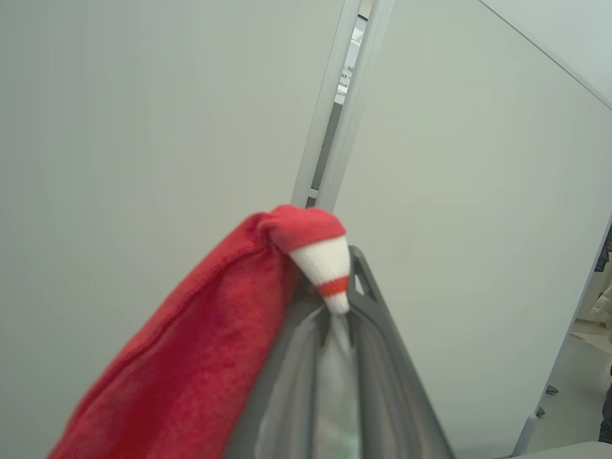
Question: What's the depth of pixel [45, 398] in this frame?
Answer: About 52.0 cm.

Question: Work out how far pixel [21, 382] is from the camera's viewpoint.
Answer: That's 50.4 cm.

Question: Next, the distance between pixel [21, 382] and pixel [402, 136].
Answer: About 79.4 cm, straight-line.

